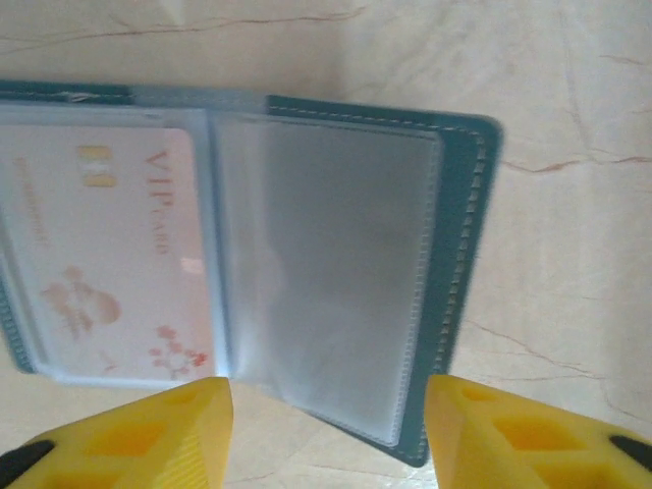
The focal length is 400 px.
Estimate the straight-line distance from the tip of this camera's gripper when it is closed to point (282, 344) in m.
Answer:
0.038

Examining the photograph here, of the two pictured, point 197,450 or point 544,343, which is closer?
point 197,450

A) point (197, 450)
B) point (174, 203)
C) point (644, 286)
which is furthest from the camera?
point (644, 286)

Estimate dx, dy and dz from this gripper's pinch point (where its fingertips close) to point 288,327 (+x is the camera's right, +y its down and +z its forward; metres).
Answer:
(-0.012, -0.009, 0.033)

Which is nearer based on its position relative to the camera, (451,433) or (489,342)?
(451,433)

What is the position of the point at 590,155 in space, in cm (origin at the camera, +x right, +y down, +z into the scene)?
(8.0, -2.7, 11.8)

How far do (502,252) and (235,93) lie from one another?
9.7 cm

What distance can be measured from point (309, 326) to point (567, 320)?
0.094 meters

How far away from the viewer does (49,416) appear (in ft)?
0.545

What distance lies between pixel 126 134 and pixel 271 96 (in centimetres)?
4.0

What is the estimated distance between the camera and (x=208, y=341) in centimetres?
13.4

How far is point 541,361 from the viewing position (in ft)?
0.489

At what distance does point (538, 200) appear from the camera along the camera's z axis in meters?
0.124

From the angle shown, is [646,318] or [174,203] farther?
[646,318]

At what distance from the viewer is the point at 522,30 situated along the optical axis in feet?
0.344

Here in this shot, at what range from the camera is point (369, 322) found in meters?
0.117

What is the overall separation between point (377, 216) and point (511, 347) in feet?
0.271

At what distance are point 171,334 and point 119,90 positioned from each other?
0.247ft

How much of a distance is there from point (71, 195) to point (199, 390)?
7.1 cm

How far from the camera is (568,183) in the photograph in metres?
0.122

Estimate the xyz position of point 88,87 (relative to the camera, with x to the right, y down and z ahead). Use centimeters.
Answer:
(-6.5, -4.5, 11.1)

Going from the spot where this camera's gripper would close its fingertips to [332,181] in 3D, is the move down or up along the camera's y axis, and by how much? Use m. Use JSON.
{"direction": "up", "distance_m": 0.052}

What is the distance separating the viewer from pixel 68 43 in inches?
4.27

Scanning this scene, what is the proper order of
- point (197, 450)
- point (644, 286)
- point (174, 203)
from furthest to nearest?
point (644, 286), point (174, 203), point (197, 450)

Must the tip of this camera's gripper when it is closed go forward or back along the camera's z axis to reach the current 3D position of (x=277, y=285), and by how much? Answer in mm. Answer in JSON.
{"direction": "forward", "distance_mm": 31}

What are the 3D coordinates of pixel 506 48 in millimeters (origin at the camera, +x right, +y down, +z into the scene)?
(50, -53, 107)

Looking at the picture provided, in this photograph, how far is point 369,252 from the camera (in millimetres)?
111
